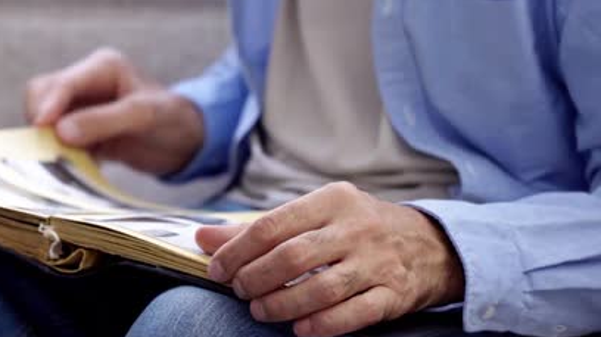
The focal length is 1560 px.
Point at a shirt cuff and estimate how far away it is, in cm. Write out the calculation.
Location: (483, 265)
Opposite edges: (452, 200), (513, 330)
Apparent size = √((513 − 452)² + (330 − 200)²) = 144 px
Actual size ≈ 8.9 cm
Depth = focal length × actual size / apparent size = 1560 × 8.9 / 144 = 96.4 cm
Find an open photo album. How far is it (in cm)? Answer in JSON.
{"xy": [18, 196], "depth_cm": 107.3}
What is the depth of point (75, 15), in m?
1.700
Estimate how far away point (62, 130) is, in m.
1.313
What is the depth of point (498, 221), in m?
0.985
